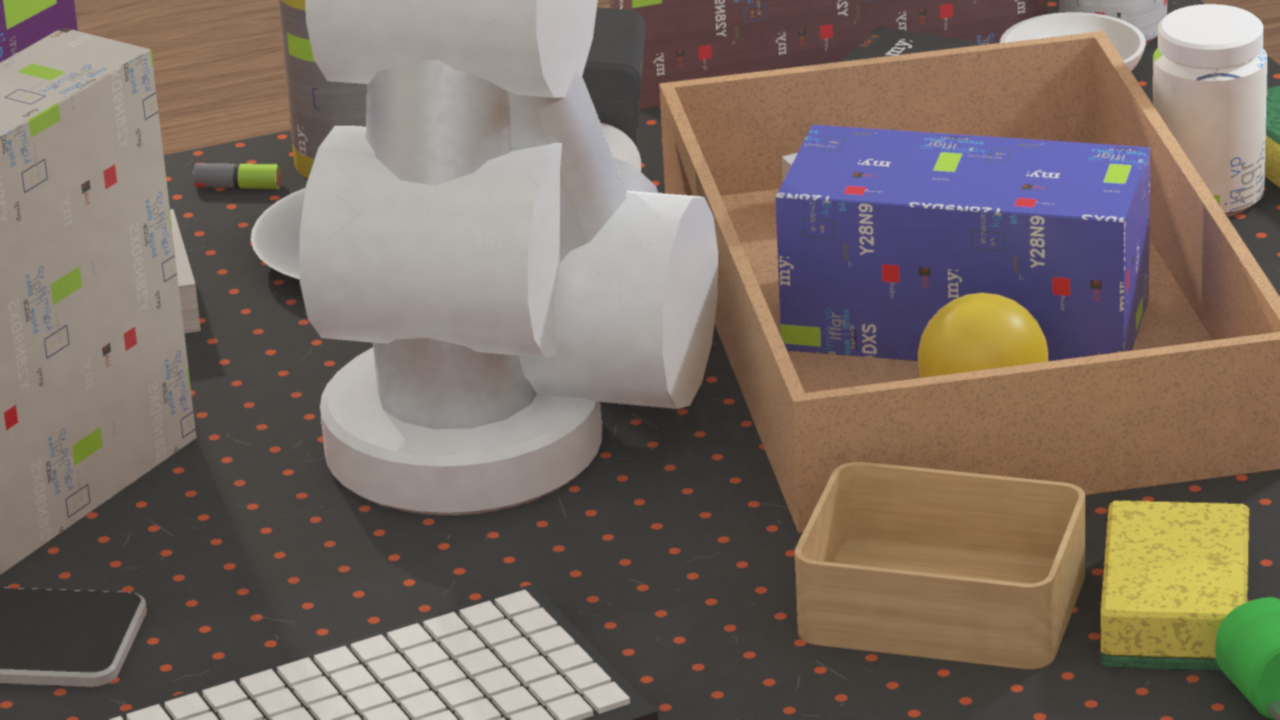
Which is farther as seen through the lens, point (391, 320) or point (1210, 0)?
point (1210, 0)

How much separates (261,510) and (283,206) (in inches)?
12.50

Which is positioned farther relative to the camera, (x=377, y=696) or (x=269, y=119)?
(x=269, y=119)

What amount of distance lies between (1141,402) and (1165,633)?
0.561 feet

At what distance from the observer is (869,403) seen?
2080 millimetres

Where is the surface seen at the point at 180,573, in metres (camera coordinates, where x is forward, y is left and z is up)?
(2.104, 0.229, -0.106)

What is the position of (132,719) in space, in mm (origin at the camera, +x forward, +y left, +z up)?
(1959, 235, -167)

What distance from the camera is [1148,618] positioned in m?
1.970

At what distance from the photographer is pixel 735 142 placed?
7.938ft

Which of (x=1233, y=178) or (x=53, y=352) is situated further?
(x=1233, y=178)

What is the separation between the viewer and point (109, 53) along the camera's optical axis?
2.111 meters

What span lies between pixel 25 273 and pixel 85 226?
0.047 metres

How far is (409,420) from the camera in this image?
2.153m

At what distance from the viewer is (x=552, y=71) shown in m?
2.087

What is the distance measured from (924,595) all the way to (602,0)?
225.5 cm

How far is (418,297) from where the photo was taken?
209.7 centimetres

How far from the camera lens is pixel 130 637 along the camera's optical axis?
2.043 meters
